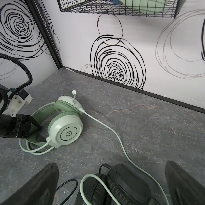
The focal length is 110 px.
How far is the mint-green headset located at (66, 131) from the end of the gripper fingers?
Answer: 284 mm
